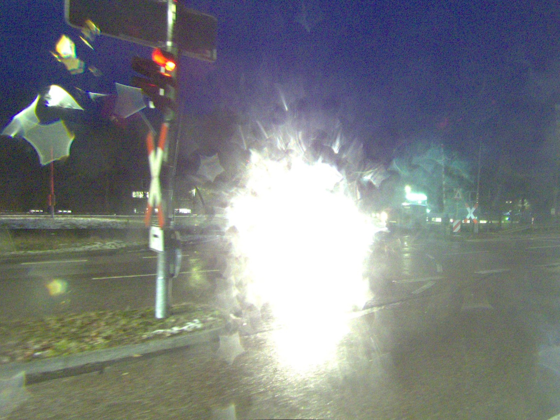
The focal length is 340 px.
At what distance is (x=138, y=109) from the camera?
14.2 feet

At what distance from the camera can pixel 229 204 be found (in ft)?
190

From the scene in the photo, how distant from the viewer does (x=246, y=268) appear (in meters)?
9.22

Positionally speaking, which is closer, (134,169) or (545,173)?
(134,169)

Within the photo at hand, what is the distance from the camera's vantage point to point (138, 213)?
443cm

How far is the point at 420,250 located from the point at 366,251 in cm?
248

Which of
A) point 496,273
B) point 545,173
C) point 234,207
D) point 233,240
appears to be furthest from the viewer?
point 234,207

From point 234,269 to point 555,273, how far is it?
8259mm

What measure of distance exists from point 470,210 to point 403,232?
23.8m

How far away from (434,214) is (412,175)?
2841 millimetres

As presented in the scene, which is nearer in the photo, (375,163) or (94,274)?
(94,274)

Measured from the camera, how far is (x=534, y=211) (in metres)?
36.2

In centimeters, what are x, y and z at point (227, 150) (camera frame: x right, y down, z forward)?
(-793, -860, 5249)

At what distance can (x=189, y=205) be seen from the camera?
51.1 m

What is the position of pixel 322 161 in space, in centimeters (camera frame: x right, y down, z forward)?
(805, -858, 6400)

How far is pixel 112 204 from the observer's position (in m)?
47.3

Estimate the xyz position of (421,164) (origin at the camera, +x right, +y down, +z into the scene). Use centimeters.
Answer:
(939, -287, 2247)

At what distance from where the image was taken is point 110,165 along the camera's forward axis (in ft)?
172

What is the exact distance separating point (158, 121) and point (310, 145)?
62.4 metres

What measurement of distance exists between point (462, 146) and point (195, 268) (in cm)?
1894

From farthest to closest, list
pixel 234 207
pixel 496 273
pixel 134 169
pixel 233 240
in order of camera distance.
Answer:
pixel 234 207
pixel 233 240
pixel 496 273
pixel 134 169

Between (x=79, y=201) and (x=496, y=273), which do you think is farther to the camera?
(x=79, y=201)

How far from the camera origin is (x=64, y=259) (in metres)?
10.2
